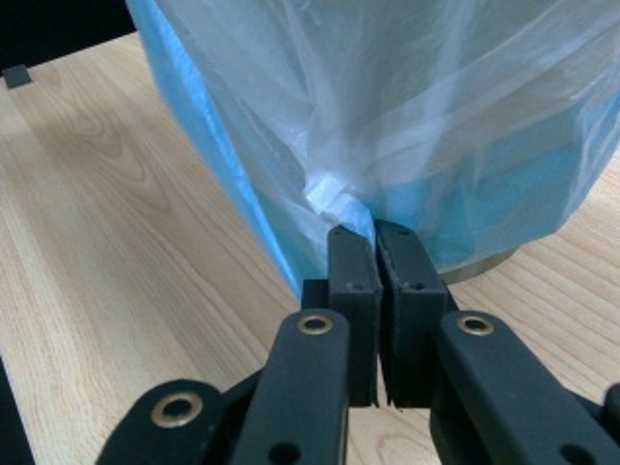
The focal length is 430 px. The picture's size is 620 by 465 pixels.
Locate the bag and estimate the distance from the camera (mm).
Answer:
(407, 94), 87 mm

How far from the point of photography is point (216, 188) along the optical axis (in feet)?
0.86

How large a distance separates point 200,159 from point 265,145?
0.624 ft

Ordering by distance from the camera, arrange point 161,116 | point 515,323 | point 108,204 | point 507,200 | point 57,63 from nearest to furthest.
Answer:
point 507,200 < point 515,323 < point 108,204 < point 161,116 < point 57,63

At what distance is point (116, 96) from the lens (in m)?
0.37

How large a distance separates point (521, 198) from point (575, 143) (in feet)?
0.07

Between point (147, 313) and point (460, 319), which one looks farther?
point (147, 313)

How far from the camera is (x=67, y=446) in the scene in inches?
6.43

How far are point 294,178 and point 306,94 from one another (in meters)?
0.03

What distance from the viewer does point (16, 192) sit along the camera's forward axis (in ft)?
0.93

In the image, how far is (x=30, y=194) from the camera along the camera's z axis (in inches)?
11.07

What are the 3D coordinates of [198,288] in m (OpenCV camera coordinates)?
(-0.054, 0.027, 0.210)

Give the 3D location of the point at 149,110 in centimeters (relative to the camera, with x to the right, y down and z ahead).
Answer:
(-12.7, -9.7, 34.3)

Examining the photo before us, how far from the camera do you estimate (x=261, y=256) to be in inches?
8.62

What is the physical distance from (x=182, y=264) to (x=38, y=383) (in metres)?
0.08

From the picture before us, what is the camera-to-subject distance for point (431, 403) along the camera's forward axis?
0.07 meters

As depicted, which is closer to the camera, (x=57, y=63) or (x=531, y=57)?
(x=531, y=57)

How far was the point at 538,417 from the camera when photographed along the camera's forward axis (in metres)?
0.05
